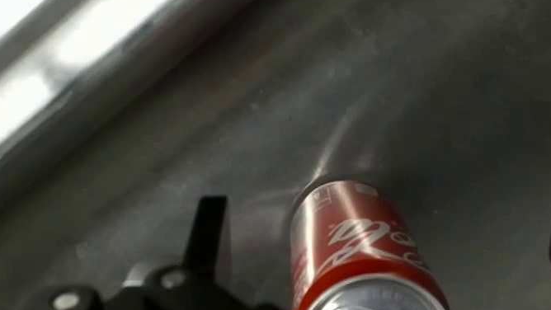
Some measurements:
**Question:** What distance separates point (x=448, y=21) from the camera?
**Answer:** 28 centimetres

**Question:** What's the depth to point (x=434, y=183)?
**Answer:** 30 centimetres

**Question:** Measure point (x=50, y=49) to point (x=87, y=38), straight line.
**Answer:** 1 centimetre

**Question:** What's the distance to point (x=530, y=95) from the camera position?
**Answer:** 29 centimetres

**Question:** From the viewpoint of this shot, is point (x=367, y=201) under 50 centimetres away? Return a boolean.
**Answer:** true

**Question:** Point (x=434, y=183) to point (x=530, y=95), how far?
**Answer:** 6 centimetres

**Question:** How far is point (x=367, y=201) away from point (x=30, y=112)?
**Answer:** 16 centimetres

